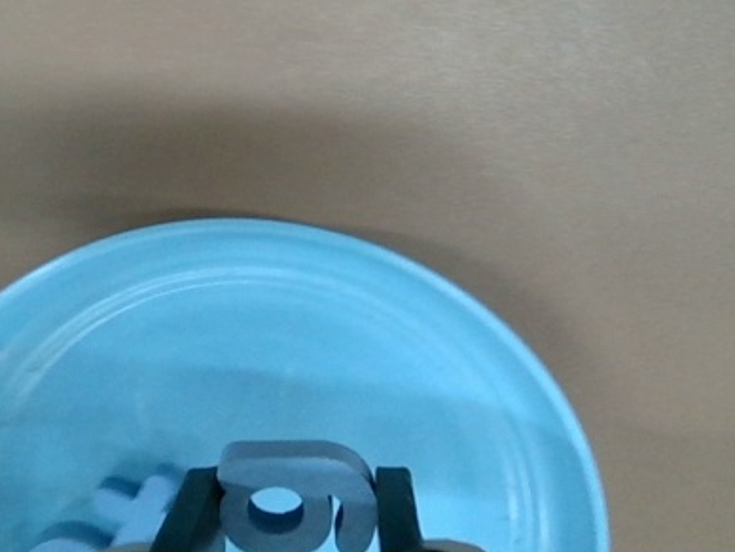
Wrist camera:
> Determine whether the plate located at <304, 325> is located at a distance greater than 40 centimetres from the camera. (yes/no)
No.
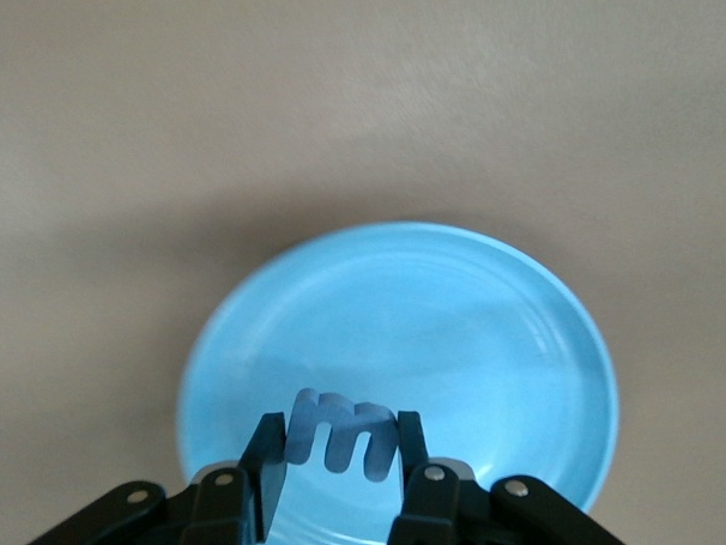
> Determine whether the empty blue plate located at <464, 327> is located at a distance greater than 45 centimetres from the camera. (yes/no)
No.
